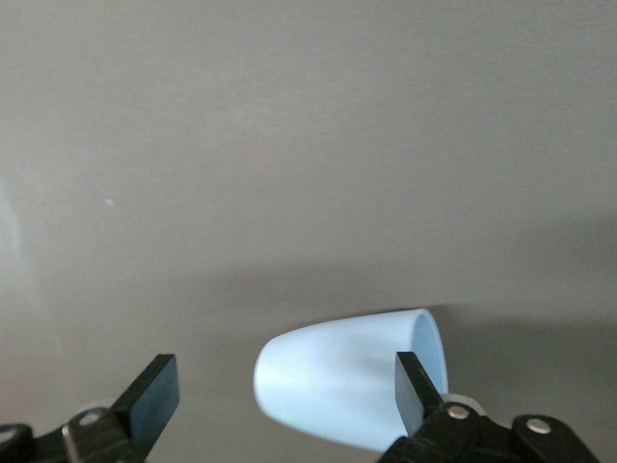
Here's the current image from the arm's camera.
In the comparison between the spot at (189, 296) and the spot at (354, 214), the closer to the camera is the spot at (354, 214).
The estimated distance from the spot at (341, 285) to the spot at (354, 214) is 51 millimeters.
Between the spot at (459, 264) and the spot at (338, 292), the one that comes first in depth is the spot at (459, 264).
